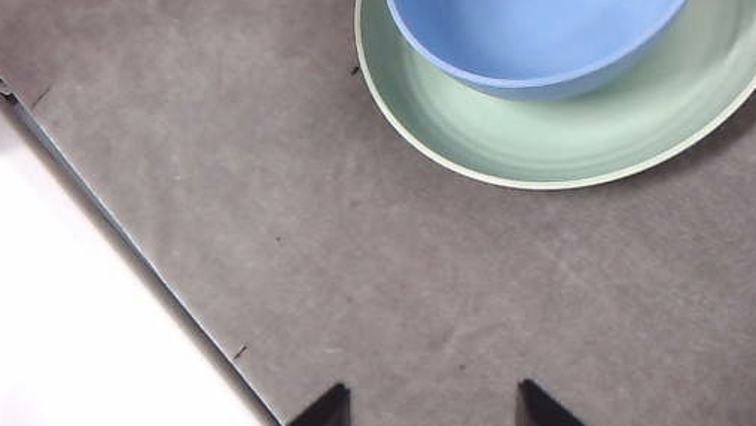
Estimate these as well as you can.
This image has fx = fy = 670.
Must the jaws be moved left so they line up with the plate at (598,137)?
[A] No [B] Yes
A
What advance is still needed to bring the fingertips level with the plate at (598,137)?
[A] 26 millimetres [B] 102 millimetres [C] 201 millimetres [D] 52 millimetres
C
